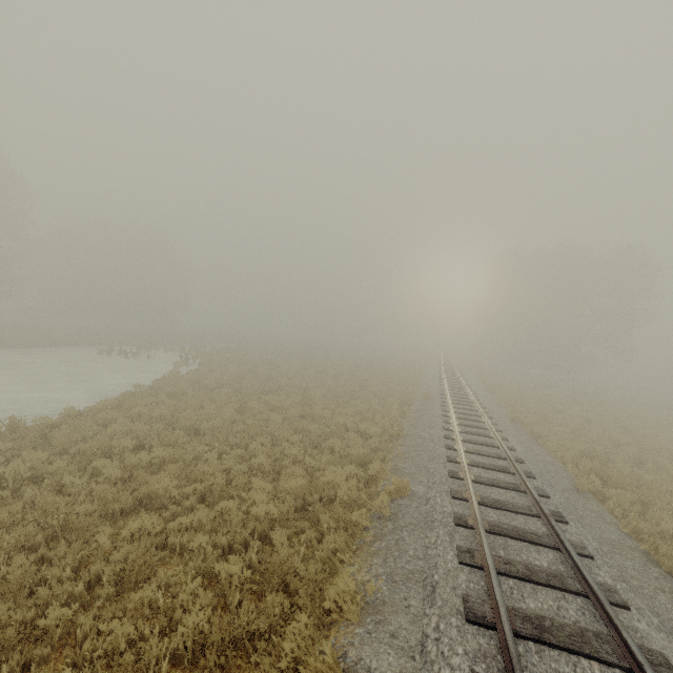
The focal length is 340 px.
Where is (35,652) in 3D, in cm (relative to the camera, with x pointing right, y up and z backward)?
(-370, -388, -414)

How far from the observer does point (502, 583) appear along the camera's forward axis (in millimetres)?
5484

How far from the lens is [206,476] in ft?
27.1

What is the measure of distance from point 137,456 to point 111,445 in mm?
1688

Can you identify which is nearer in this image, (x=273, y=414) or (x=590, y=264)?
(x=273, y=414)

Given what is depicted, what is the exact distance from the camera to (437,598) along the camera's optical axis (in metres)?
5.08

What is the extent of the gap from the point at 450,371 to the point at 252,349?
23.9m

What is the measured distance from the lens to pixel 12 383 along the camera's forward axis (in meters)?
18.6

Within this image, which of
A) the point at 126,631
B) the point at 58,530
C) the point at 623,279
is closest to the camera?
the point at 126,631

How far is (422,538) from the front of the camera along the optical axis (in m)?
6.70

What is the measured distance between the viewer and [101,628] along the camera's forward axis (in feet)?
14.2

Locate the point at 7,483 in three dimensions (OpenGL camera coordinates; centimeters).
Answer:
(-758, -338, -776)

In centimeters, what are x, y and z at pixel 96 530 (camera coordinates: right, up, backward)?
(-460, -371, -644)

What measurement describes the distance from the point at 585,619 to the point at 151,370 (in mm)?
27124

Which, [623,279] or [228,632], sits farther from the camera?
[623,279]

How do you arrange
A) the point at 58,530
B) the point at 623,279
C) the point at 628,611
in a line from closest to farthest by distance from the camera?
the point at 628,611 < the point at 58,530 < the point at 623,279

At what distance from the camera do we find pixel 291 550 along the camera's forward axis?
20.6 ft

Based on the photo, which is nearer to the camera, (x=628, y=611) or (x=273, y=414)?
(x=628, y=611)

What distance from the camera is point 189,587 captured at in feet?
16.3

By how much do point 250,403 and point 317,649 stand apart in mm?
12377

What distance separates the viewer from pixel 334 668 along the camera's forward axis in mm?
3953
